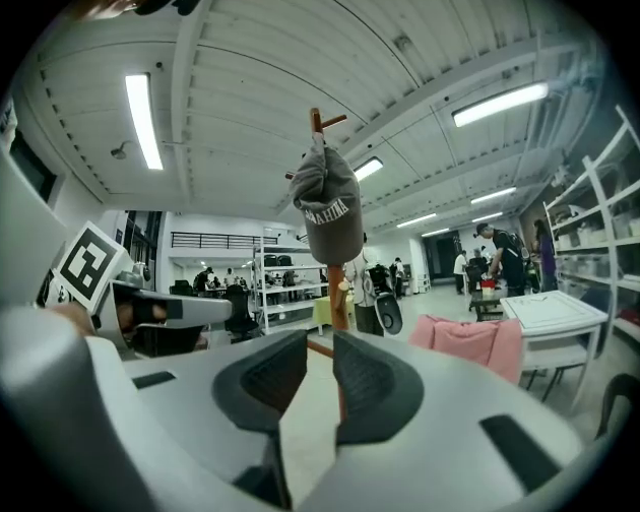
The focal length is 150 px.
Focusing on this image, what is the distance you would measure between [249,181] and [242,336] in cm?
275.7

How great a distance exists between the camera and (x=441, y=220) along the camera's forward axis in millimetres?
4417

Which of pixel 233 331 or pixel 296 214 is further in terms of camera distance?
pixel 296 214

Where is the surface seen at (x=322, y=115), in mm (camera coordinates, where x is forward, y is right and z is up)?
(1313, 23, 1529)

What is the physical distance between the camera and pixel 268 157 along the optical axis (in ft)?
6.151

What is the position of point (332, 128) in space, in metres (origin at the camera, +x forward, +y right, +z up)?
(1.502, 0.147, 1.514)

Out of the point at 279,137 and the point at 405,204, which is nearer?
the point at 279,137

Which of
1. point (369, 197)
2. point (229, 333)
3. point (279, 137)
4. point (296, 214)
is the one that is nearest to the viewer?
point (279, 137)

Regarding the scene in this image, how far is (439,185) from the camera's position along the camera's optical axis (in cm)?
252.1

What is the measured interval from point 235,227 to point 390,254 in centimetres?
626.2

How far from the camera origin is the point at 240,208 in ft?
9.739

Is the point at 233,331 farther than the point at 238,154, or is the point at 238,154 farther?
the point at 233,331

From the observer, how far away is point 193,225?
17.590 ft

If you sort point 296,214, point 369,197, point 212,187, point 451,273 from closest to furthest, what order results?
point 212,187 < point 369,197 < point 296,214 < point 451,273

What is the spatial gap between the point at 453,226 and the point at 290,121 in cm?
573.0

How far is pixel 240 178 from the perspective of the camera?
2188 mm

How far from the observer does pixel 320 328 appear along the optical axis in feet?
8.910

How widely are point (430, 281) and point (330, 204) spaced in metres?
6.691

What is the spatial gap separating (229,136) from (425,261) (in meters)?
6.454

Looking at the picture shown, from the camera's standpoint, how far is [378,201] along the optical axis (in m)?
3.424

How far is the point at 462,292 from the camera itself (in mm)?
3887

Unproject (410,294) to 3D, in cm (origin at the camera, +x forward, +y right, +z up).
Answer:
(503.6, 333.9, -140.2)

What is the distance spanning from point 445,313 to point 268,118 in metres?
4.578
